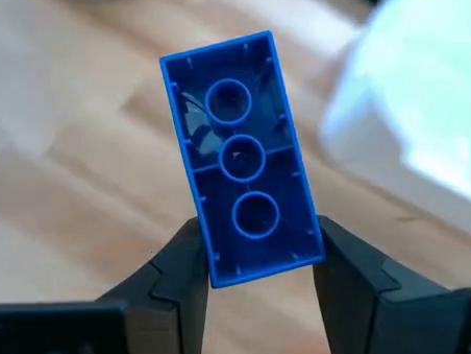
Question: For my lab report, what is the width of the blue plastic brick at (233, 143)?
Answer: Looks like 2.9 cm.

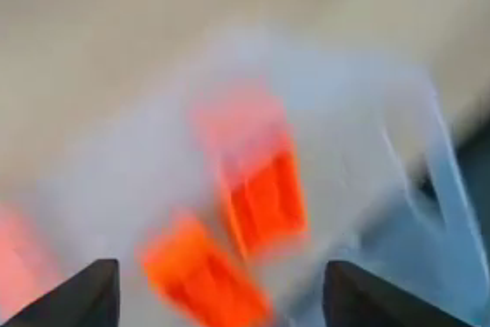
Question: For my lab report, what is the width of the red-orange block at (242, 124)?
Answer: Looks like 3.9 cm.

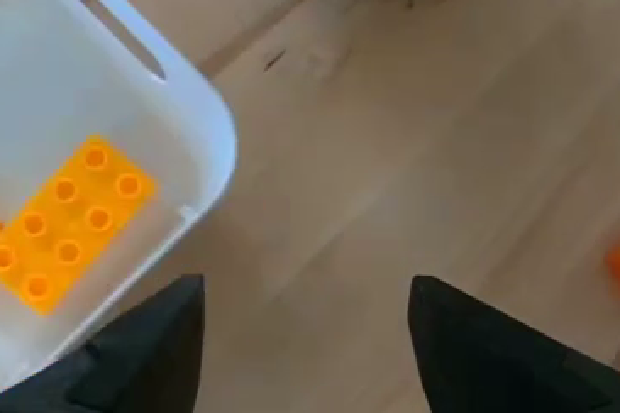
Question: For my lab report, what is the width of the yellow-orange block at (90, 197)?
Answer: Looks like 3.2 cm.

